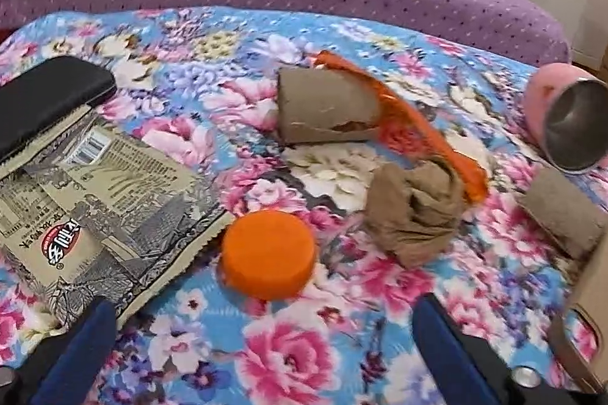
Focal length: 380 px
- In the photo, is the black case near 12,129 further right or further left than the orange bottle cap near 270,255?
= left
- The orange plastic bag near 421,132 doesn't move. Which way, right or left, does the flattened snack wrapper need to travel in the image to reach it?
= right
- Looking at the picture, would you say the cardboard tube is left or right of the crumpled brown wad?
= left
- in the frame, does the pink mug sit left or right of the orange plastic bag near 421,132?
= right
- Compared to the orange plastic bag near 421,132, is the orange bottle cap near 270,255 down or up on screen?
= down
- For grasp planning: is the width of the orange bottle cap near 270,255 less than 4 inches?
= Yep
